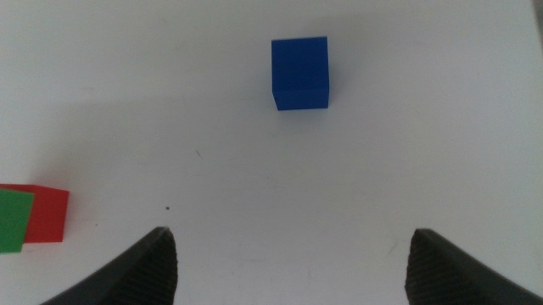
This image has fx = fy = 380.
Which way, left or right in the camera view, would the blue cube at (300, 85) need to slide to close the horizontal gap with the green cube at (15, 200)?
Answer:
Left
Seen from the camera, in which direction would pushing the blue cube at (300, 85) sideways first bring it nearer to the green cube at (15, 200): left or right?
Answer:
Left
